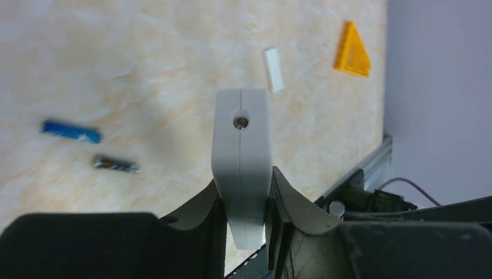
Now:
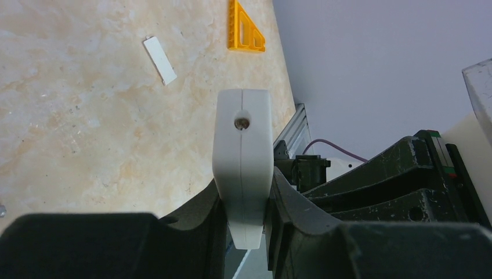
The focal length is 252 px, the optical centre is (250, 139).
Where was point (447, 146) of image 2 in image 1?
moved
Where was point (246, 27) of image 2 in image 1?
[356, 49]
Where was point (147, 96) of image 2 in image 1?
hidden
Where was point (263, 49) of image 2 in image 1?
[365, 74]
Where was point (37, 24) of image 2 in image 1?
[195, 27]
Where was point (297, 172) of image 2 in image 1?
[374, 207]
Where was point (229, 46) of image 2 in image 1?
[334, 66]
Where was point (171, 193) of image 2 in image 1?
hidden
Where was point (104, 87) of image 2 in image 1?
[226, 86]
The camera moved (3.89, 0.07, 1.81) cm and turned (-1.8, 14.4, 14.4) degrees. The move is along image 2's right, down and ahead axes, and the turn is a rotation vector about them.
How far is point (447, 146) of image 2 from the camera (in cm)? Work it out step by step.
Match in image 1: it moved, so can't triangulate
Depth by eye ≈ 13.9 cm
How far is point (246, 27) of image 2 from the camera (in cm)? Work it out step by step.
Match in image 1: (356, 49)
Lens distortion: small
With the camera's turn undone = (356, 49) rotated by (1.8, -14.4, -14.4) degrees = (264, 31)
Disparity in x = 264 − 246 = 18 px
Pixels from centre = 264 − 250 = 14 px
Depth = (focal length × move right − pixels from centre × move ahead) / disparity = (252 × 3.89 − 14 × 1.81) / 18 = (980.28 − 25.34) / 18 = 954.94 / 18 = 53.1 cm
